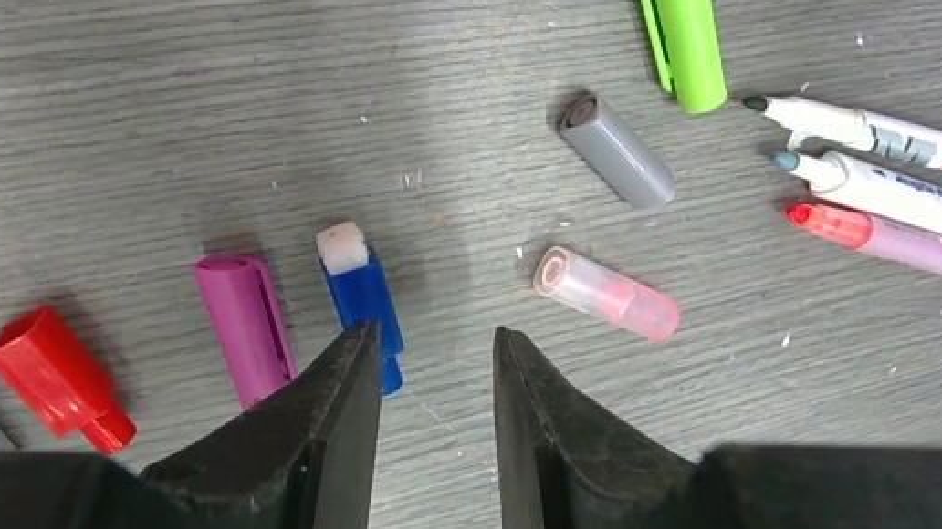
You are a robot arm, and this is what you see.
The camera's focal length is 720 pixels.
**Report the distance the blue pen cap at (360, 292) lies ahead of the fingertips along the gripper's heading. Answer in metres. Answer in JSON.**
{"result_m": 0.011}

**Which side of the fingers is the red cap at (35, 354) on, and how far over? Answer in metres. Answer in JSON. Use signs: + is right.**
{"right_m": -0.077}

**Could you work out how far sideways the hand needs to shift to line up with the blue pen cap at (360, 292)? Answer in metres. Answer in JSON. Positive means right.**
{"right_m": -0.016}

